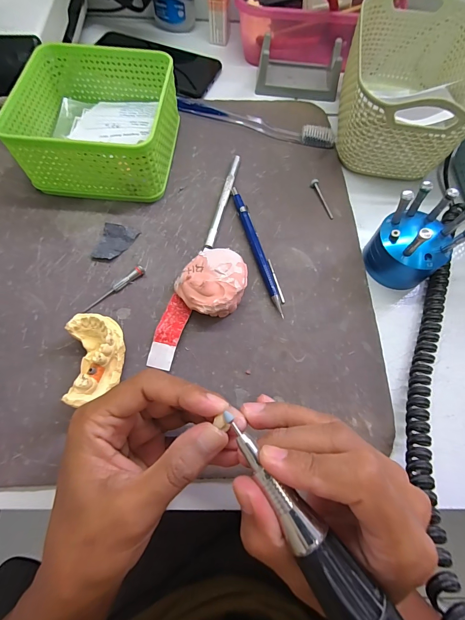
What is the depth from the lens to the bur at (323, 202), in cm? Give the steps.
Edges: (313, 179), (330, 219)
Actual span parallel to the image plane ≈ 4.3 cm
Span in pixels = √((330 − 313)² + (219 − 179)²) = 43 px
Focal length ≈ 310 px
Distance = focal length × actual span / span in pixels = 310 × 4.3 / 43 = 31.0 cm
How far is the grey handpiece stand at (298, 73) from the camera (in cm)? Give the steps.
Edges: (258, 67), (342, 67)
Actual span parallel to the image plane ≈ 9.8 cm
Span in pixels = 342 − 258 = 84 px
Distance = focal length × actual span / span in pixels = 310 × 9.8 / 84 = 36.2 cm
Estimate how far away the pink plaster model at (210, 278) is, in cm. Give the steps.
Edges: (174, 282), (247, 282)
Actual span parallel to the image plane ≈ 6.0 cm
Span in pixels = 247 − 174 = 73 px
Distance = focal length × actual span / span in pixels = 310 × 6.0 / 73 = 25.5 cm
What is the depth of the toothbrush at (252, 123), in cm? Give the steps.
Edges: (178, 107), (334, 140)
Actual span parallel to the image plane ≈ 17.6 cm
Span in pixels = √((334 − 178)² + (140 − 107)²) = 159 px
Distance = focal length × actual span / span in pixels = 310 × 17.6 / 159 = 34.3 cm
